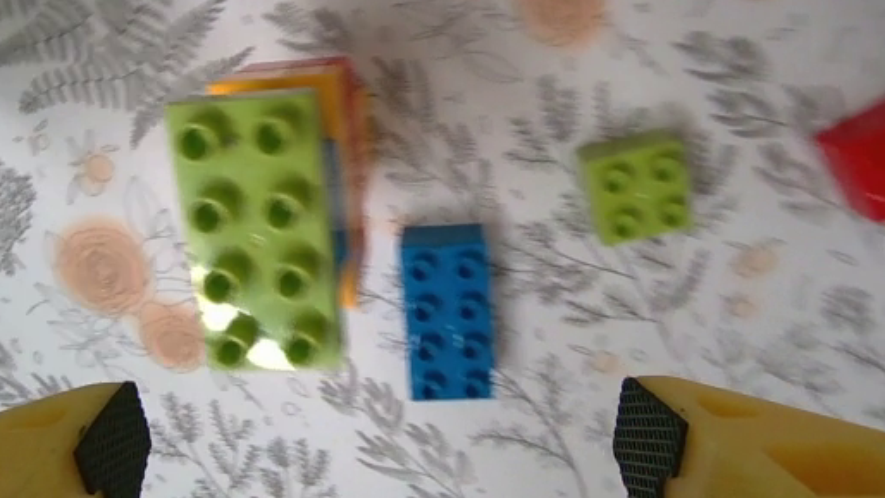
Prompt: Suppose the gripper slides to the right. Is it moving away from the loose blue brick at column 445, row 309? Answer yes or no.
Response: no

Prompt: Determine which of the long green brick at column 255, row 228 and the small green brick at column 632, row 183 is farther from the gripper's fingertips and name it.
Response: small green brick

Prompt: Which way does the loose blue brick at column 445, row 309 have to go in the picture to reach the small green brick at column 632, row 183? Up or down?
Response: up

